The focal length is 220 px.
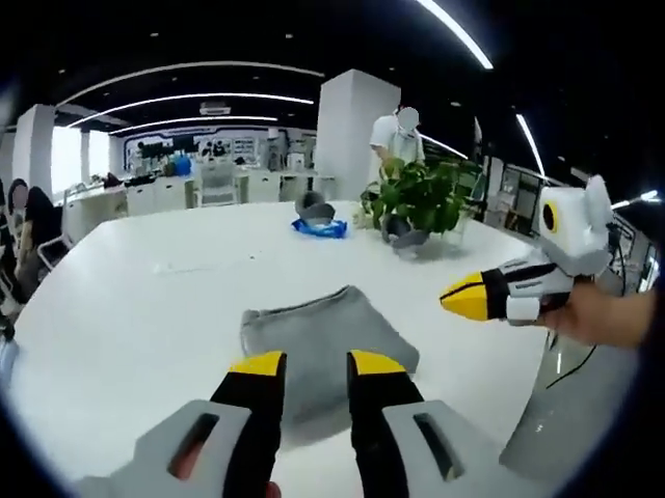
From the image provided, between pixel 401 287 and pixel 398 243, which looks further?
pixel 398 243

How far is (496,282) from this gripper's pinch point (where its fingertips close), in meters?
0.16

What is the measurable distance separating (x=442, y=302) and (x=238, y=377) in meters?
0.18

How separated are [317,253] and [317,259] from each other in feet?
0.11

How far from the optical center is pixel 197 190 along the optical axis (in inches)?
89.92

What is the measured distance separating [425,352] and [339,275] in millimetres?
248

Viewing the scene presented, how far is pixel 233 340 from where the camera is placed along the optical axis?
268 mm

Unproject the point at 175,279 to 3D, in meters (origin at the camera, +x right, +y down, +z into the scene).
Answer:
(-0.308, 0.055, 0.374)

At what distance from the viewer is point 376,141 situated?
4.606 feet

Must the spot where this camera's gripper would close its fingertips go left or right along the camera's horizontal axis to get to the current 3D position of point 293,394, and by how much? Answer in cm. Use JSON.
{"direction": "left", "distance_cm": 2.7}

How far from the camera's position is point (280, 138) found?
18.999 feet

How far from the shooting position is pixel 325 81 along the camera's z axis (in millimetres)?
3294

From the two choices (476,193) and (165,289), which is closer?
(165,289)

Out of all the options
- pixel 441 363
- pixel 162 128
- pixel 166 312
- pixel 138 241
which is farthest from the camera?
pixel 162 128

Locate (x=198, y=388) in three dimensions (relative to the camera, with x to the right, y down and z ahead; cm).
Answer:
(-14.4, 15.5, 18.5)

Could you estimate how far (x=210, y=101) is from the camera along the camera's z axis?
14.622 ft

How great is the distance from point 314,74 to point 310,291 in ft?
14.32

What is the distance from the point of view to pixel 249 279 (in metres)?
0.42

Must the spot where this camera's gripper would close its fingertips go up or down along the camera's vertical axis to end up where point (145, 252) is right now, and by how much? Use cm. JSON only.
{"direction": "up", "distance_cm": 5.0}

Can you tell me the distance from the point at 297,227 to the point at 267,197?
6.989ft

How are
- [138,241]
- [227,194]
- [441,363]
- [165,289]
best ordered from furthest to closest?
[227,194]
[138,241]
[165,289]
[441,363]

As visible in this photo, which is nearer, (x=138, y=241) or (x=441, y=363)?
(x=441, y=363)

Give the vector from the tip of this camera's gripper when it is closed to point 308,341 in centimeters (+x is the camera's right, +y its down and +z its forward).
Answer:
(-1.8, 5.3, 11.6)

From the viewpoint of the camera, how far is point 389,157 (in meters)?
1.42

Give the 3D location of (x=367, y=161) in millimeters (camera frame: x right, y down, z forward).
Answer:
(643, -1406, 3153)

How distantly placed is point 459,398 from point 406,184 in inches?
23.50

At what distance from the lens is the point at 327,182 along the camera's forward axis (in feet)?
11.33
